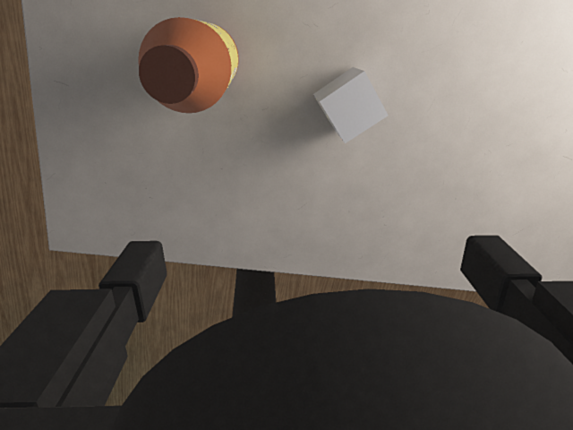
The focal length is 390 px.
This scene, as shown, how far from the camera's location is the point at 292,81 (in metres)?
0.39

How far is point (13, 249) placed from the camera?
4.364 feet

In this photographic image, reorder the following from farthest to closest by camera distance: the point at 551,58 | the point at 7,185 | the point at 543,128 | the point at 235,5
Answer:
the point at 7,185
the point at 543,128
the point at 551,58
the point at 235,5

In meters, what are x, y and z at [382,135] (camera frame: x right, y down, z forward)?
(0.103, -0.085, 0.414)

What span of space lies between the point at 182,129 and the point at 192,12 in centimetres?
10.8

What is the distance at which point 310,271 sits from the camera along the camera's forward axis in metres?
0.48

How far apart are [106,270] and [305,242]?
1.16 metres

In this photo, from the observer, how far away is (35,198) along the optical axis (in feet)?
4.13

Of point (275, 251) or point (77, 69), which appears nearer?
point (77, 69)

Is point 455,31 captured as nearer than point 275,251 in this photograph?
Yes

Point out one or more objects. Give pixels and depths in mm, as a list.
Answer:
- bottle [179, 69]: 208 mm
- block [351, 104]: 352 mm

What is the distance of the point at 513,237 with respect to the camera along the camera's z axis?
1.574 ft

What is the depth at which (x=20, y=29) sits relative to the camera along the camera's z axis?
1.05m

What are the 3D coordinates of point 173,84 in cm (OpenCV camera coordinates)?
(-6.2, -7.1, 21.1)

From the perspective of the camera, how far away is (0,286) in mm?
1388

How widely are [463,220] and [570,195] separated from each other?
0.13 metres

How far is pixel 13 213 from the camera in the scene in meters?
1.27

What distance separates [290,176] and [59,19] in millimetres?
261
